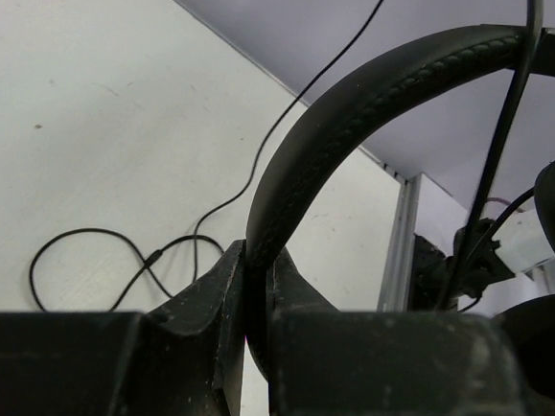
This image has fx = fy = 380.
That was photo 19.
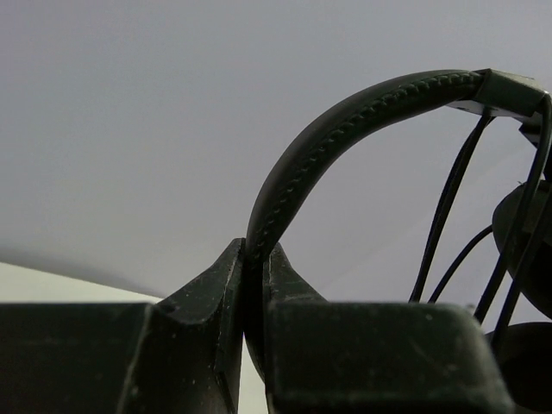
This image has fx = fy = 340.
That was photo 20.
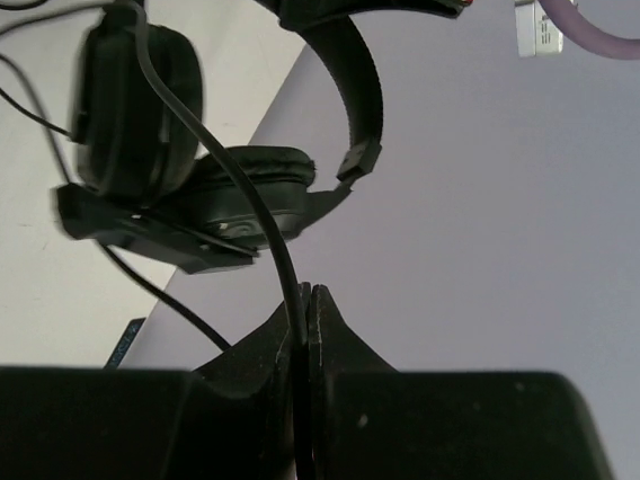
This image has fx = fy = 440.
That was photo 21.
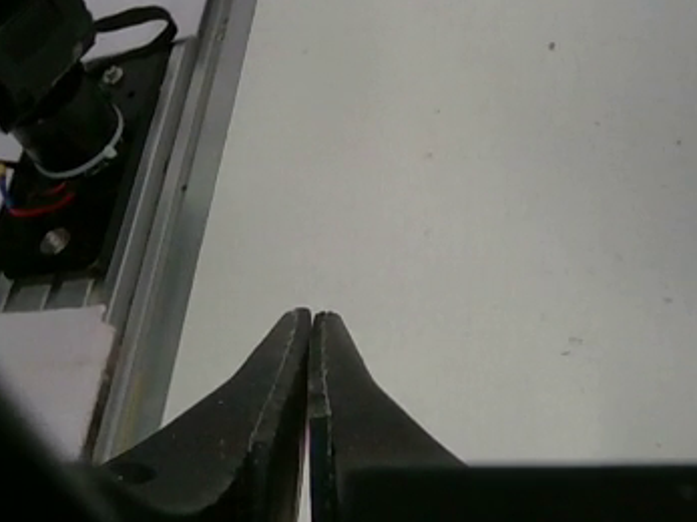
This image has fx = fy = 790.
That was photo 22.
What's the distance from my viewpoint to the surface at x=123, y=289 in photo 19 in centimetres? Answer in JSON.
{"estimate_cm": 36.9}

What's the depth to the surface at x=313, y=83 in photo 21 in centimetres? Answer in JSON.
{"estimate_cm": 63.4}

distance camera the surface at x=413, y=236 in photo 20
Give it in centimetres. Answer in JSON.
{"estimate_cm": 80.4}

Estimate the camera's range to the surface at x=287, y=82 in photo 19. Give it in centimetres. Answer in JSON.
{"estimate_cm": 77.1}

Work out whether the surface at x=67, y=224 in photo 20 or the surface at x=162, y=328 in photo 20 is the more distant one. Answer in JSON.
{"estimate": "surface at x=67, y=224 in photo 20"}

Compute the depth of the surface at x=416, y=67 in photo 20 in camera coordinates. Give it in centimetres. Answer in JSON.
{"estimate_cm": 50.6}

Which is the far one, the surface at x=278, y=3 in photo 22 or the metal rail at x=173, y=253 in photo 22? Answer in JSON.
{"estimate": "surface at x=278, y=3 in photo 22"}

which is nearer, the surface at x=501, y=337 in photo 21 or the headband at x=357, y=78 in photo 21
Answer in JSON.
{"estimate": "headband at x=357, y=78 in photo 21"}

